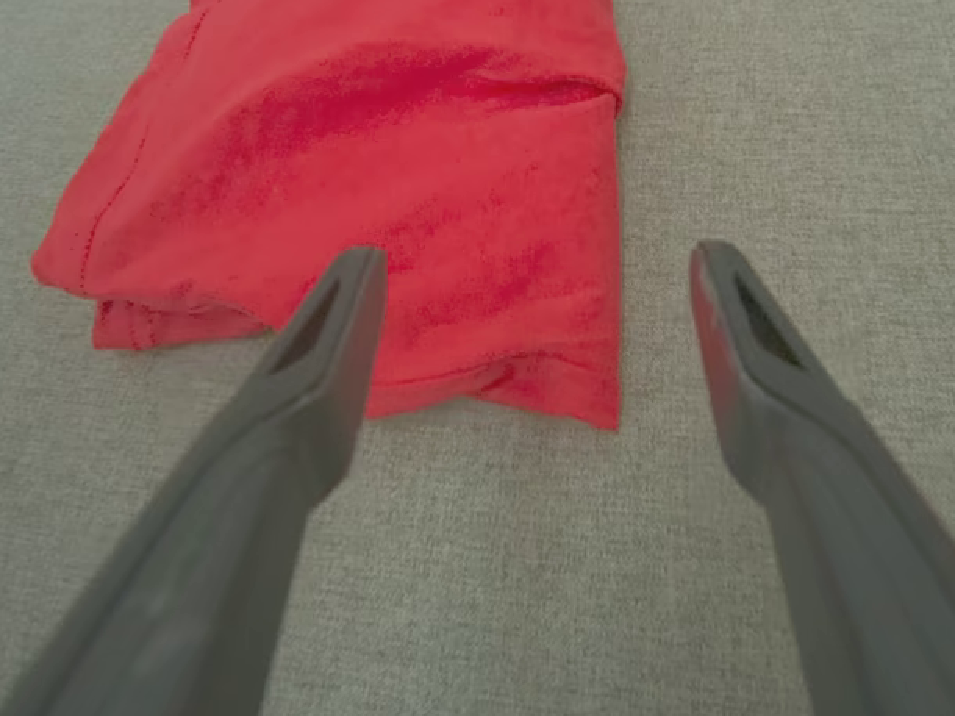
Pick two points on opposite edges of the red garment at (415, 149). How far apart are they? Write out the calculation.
True size: about 16.3 cm
Opposite edges: (96, 143), (615, 153)
Size in pixels = sqrt((615 - 96)^2 + (153 - 143)^2) = 519 px
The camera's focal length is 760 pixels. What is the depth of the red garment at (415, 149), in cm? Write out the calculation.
Depth = focal length * true size / size in pixels = 760 * 16.3 / 519 = 23.9 cm
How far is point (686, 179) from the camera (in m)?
0.232
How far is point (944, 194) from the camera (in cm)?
21.6
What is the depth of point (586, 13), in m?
0.237
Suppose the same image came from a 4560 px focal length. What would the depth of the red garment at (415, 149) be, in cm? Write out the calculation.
Depth = focal length * true size / size in pixels = 4560 * 16.3 / 519 = 143.2 cm
